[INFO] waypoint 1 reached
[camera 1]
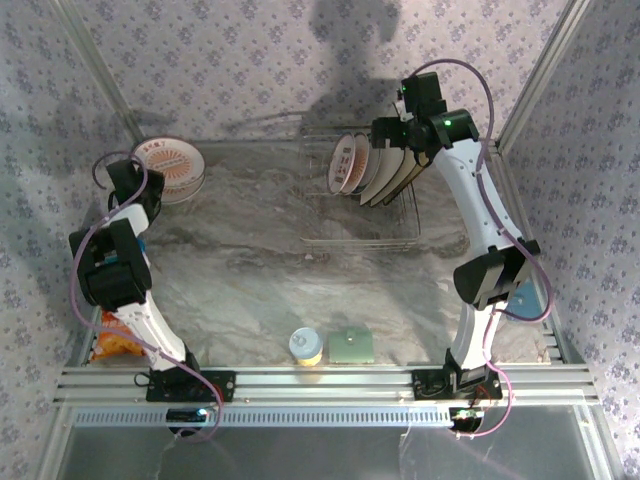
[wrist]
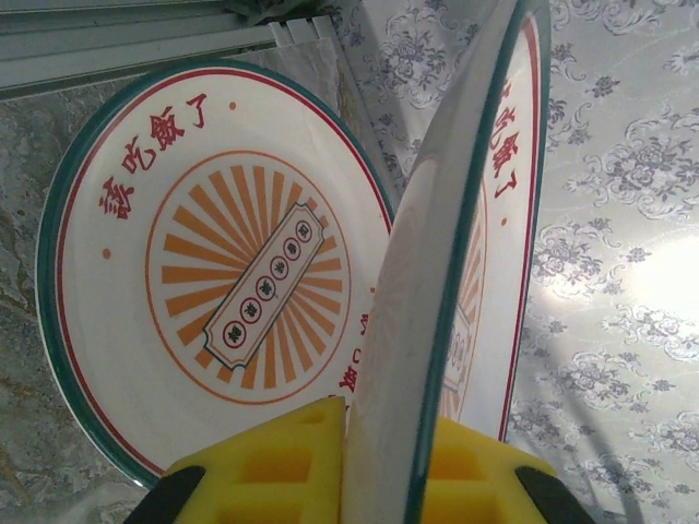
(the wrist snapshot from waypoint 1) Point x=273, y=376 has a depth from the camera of 206 millimetres.
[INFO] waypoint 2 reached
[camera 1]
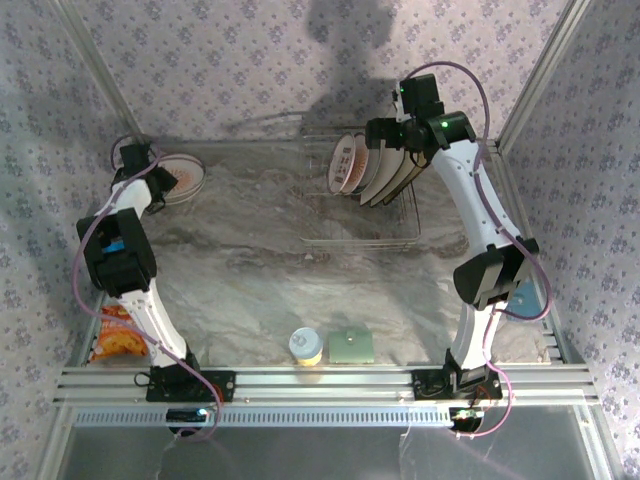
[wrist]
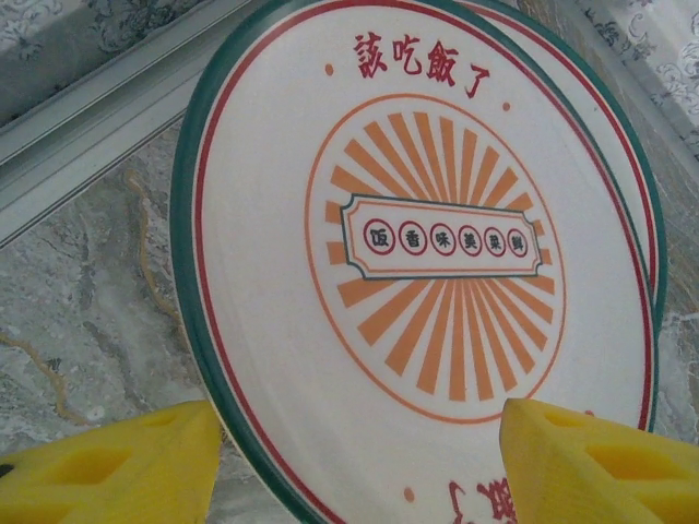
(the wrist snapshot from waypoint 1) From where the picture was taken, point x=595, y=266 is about 311 millimetres away.
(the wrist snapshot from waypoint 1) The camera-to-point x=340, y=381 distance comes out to 235 millimetres.
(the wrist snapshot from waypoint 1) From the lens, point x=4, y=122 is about 144 millimetres away.
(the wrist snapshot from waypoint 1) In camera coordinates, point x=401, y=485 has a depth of 50 millimetres.
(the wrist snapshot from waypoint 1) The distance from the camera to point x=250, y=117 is 203 millimetres.
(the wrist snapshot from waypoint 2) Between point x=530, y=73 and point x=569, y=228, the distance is 68 millimetres.
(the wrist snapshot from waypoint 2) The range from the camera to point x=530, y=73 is 181 millimetres.
